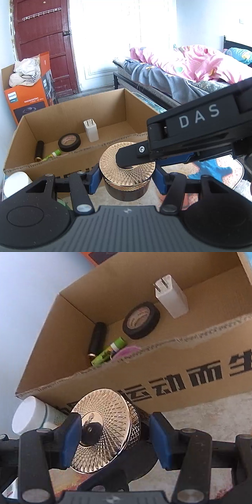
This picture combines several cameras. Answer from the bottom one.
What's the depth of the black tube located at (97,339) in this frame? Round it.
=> 45 cm.
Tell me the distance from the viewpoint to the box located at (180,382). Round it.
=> 24 cm.
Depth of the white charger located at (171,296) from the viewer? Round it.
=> 34 cm.
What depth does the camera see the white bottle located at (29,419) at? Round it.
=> 28 cm.
